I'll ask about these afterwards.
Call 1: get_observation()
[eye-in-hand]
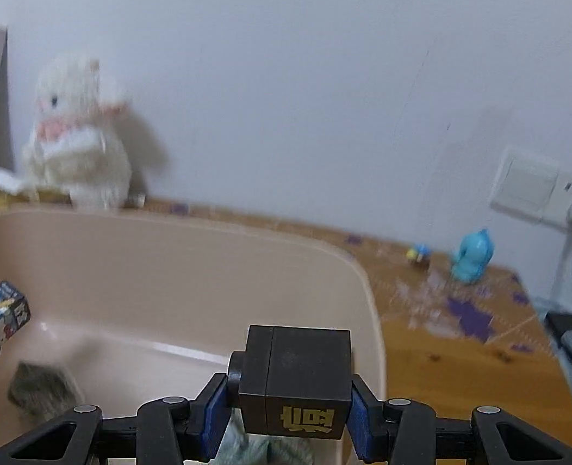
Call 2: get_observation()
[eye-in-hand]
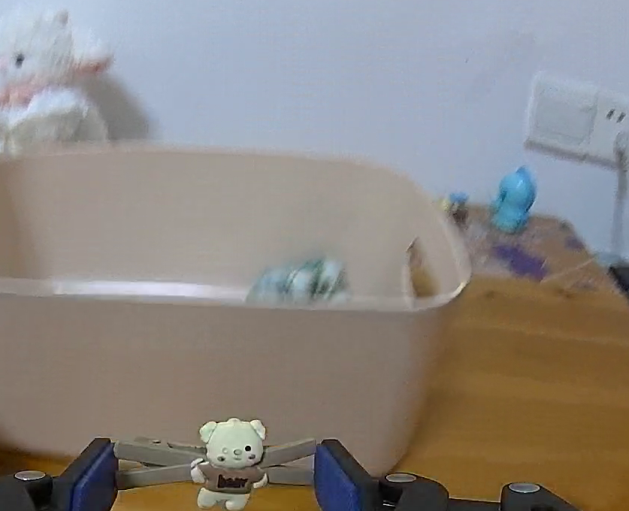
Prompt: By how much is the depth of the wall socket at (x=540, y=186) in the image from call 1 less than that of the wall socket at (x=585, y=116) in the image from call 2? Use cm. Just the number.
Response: 14.4

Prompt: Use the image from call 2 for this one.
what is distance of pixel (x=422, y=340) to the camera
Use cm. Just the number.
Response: 21.9

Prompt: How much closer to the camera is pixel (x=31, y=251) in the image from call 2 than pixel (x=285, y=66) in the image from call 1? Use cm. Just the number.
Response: 9.6

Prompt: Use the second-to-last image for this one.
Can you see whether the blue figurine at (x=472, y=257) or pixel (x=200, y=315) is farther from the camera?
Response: blue figurine at (x=472, y=257)

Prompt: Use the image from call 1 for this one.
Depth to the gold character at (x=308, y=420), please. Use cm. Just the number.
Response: 11.5

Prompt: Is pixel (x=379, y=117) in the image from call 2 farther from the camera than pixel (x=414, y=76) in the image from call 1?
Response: Yes

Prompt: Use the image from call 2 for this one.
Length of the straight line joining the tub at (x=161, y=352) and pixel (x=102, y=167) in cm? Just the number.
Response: 21.1

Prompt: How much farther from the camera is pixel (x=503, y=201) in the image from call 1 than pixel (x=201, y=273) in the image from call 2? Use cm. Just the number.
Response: 9.2

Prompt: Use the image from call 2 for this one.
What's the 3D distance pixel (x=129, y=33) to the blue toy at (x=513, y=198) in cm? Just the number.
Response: 47.2

